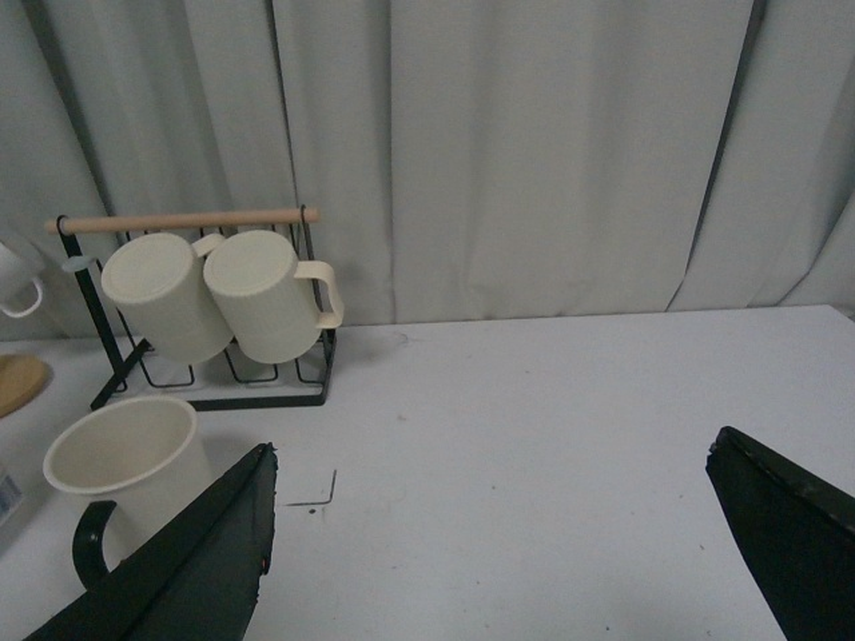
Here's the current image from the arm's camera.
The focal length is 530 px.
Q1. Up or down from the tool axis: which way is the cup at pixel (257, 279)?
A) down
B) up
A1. A

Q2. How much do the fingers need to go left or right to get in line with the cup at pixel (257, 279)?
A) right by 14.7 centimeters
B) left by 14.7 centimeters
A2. B

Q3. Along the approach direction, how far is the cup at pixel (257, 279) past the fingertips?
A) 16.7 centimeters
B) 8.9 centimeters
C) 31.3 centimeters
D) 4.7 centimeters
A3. C

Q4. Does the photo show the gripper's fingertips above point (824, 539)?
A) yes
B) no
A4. A

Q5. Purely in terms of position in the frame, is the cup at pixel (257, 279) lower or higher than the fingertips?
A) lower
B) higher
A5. B

